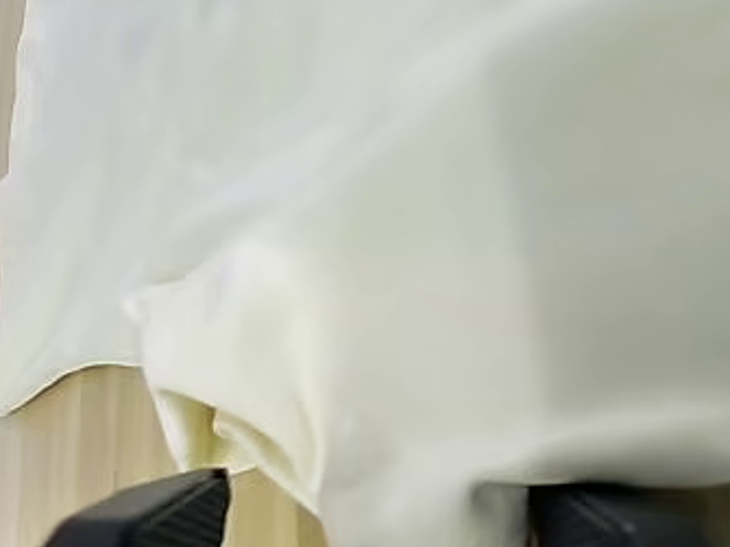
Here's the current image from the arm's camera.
[request] What's the distance from my viewpoint to the spot at (582, 205)? Use a full sentence.
[reply] From where the picture was taken, the spot at (582, 205) is about 9.5 cm away.
[request] Is the spot at (689, 38) further away from the camera than the spot at (171, 382)?
[reply] No
[request] Based on this photo, what's the distance between the spot at (582, 205) and the spot at (689, 38)? Use a full sentence.
[reply] Between the spot at (582, 205) and the spot at (689, 38), the distance is 2.3 cm.
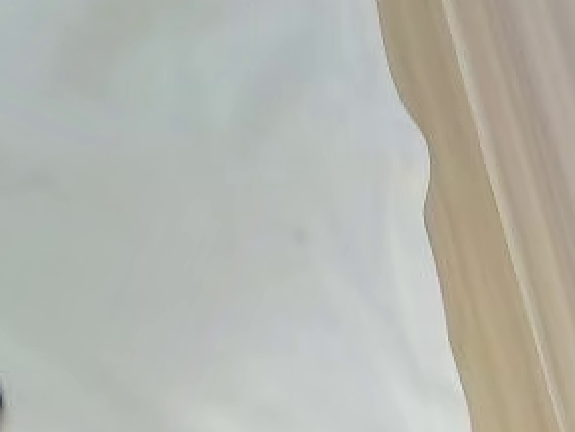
[request] What's the distance from my viewpoint to the spot at (49, 188)? Use a full sentence.
[reply] From where the picture was taken, the spot at (49, 188) is about 11.7 cm away.
[request] Is the spot at (406, 9) further away from the camera than the spot at (81, 301)?
[reply] Yes
[request] Based on this photo, what's the distance between the spot at (160, 374) and the spot at (81, 301)? Use a full sentence.
[reply] Between the spot at (160, 374) and the spot at (81, 301), the distance is 2.1 cm.
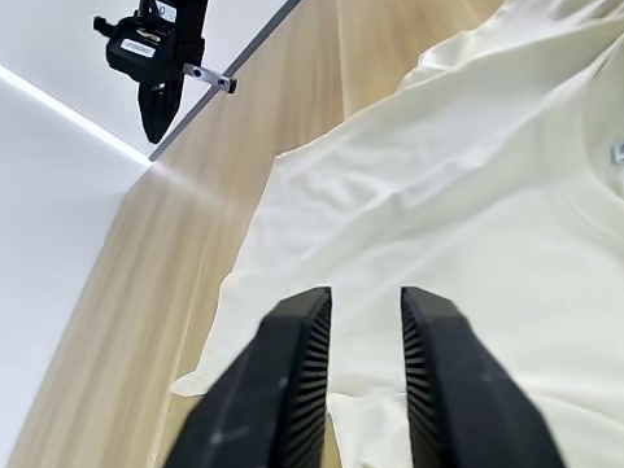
[request] What's the distance from my viewpoint to the spot at (113, 189)? Use a full sentence.
[reply] From where the picture was taken, the spot at (113, 189) is about 99.6 cm away.
[request] Is the spot at (494, 239) further away from the camera than the spot at (361, 300)?
[reply] No
[request] Based on this photo, what's the distance between the spot at (361, 300) and the spot at (622, 11)? Use a full sentence.
[reply] Between the spot at (361, 300) and the spot at (622, 11), the distance is 25.0 cm.
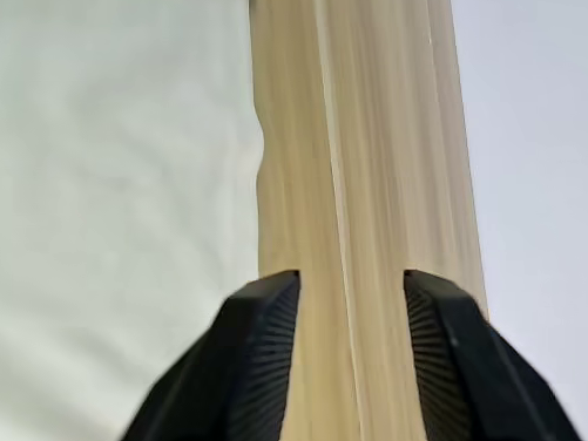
[request] What's the distance from my viewpoint to the spot at (25, 355)? Use a full sentence.
[reply] From where the picture was taken, the spot at (25, 355) is about 12.1 cm away.
[request] Is the spot at (209, 72) further away from the camera than the spot at (93, 161)?
[reply] Yes
[request] Based on this photo, what's the distance between the spot at (209, 72) and the spot at (25, 355)? Use a full sentence.
[reply] Between the spot at (209, 72) and the spot at (25, 355), the distance is 16.5 cm.
